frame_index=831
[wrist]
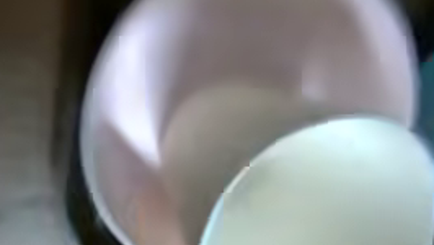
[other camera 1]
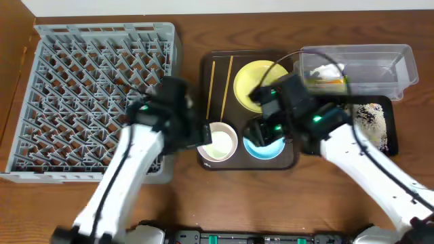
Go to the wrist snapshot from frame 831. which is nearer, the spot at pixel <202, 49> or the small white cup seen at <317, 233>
The small white cup seen at <317, 233>.
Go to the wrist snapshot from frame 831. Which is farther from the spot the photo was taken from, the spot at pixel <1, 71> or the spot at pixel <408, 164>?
The spot at pixel <1, 71>.
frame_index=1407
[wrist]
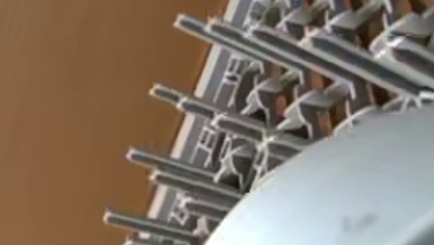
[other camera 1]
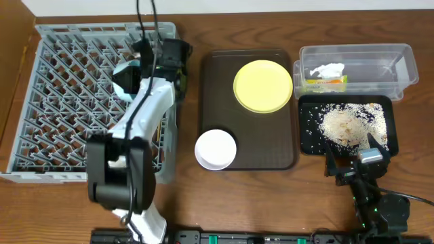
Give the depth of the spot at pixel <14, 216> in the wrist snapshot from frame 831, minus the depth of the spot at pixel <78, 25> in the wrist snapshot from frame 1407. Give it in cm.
-30 centimeters.
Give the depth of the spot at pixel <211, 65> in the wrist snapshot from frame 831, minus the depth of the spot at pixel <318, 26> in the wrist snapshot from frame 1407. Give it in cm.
-22 centimeters.
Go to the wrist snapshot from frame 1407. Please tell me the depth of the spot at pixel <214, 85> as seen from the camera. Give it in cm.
Around 48 centimeters.
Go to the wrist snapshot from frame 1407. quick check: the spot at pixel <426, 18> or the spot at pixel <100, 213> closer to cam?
The spot at pixel <426, 18>.
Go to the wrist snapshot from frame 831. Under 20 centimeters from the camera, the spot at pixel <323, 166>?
Yes.
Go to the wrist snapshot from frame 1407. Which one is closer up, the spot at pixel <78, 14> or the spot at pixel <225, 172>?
The spot at pixel <225, 172>.
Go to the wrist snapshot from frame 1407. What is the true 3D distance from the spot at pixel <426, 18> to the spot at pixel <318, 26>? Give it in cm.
Around 11 centimeters.
